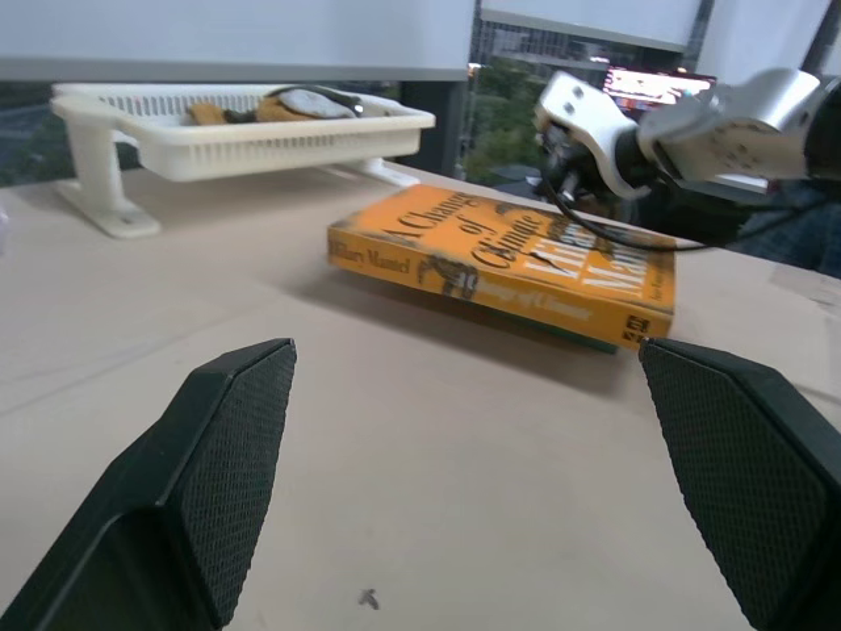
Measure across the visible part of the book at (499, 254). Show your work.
Physical size ≈ 23.8 cm
Edges: (354, 214), (673, 303)
Size in the image = √((673 − 354)² + (303 − 214)²) = 331 px
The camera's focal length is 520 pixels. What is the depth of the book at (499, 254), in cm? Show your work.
Depth = focal length × physical size ÷ size in the image = 520 × 23.8 ÷ 331 = 37.4 cm
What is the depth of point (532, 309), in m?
0.337
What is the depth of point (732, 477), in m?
0.073
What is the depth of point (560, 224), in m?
0.432
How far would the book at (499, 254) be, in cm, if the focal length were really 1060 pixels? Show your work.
Depth = focal length × physical size ÷ size in the image = 1060 × 23.8 ÷ 331 = 76.2 cm
